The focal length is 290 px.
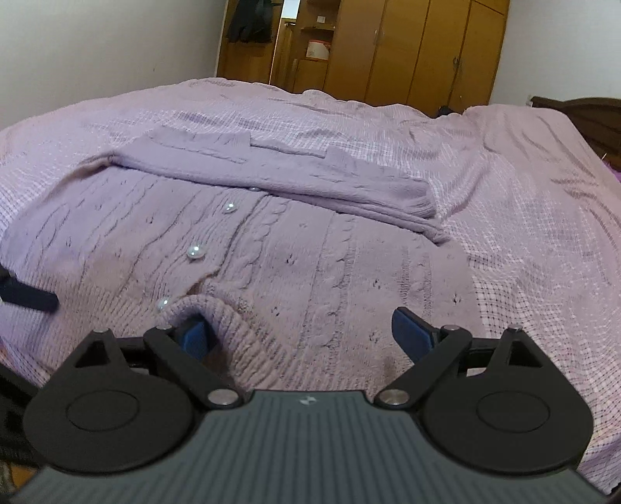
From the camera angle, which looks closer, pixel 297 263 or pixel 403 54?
pixel 297 263

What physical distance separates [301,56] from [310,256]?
124.27 inches

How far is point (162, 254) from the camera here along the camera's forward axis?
0.202 metres

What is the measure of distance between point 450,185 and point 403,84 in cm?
250.4

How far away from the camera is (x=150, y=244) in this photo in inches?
8.28

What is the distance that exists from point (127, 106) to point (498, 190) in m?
0.971

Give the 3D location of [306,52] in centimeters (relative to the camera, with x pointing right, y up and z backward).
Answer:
(-3.4, 205.5, -261.2)

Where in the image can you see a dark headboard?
[582, 112]

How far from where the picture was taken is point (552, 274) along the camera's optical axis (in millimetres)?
315

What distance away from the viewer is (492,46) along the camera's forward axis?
200.8 centimetres

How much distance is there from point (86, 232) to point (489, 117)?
1615mm

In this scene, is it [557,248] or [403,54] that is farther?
[403,54]

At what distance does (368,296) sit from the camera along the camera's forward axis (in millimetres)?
211

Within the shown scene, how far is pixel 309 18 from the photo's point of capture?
8.422 feet

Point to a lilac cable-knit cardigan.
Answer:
(310, 248)

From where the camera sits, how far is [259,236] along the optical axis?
238 millimetres

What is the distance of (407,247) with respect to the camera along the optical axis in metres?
0.265

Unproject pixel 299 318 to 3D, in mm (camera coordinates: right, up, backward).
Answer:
(-6, -47, -184)

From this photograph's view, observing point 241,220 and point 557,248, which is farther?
point 557,248

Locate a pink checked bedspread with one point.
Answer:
[523, 217]
